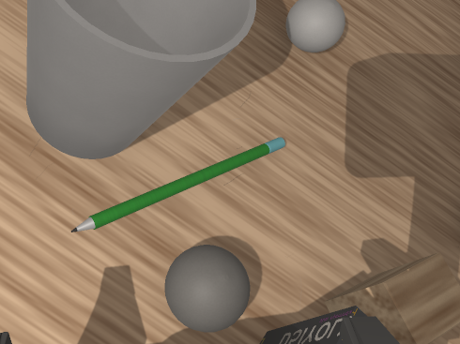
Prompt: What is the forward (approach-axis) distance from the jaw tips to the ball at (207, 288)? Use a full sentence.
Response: The ball at (207, 288) lies ahead of the gripper tips, along the gripper axis, by 64 mm.

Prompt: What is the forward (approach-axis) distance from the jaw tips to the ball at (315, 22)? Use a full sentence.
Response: The ball at (315, 22) lies ahead of the gripper tips, along the gripper axis, by 241 mm.

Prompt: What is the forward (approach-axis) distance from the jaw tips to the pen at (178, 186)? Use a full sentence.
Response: The pen at (178, 186) lies ahead of the gripper tips, along the gripper axis, by 132 mm.

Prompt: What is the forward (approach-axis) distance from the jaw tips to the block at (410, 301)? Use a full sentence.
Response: The block at (410, 301) lies ahead of the gripper tips, along the gripper axis, by 76 mm.

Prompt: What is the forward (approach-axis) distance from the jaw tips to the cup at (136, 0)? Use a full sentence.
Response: The cup at (136, 0) lies ahead of the gripper tips, along the gripper axis, by 170 mm.

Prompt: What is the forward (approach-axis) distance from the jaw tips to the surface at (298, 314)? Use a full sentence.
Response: The surface at (298, 314) lies ahead of the gripper tips, along the gripper axis, by 93 mm.

